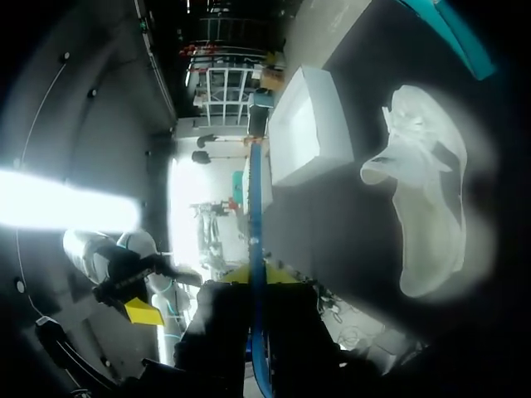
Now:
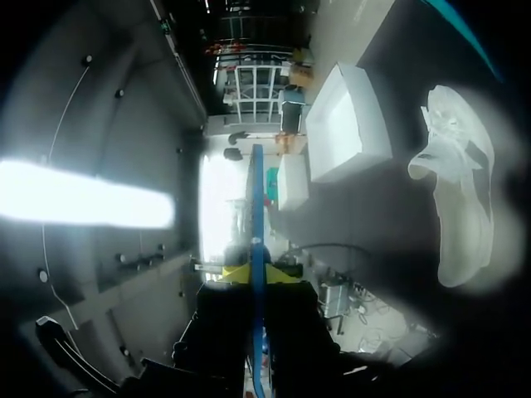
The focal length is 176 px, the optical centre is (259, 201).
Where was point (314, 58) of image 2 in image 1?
[286, 62]
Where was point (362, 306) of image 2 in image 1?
[335, 305]
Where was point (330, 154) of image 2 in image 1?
[292, 157]
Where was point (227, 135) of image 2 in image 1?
[196, 138]
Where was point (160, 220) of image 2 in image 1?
[127, 226]
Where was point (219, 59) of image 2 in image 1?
[193, 60]
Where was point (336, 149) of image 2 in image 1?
[297, 152]
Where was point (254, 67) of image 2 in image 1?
[226, 69]
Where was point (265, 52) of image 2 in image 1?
[238, 55]
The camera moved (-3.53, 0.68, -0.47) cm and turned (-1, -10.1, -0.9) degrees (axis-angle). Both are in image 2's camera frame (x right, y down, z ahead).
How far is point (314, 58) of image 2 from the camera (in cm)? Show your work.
Same point in image 1: (286, 62)
Lens distortion: too large to triangulate
Depth ~ 224.0 cm
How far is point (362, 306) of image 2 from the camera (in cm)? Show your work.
Same point in image 1: (335, 305)
Lens distortion: too large to triangulate
Depth ~ 134.8 cm
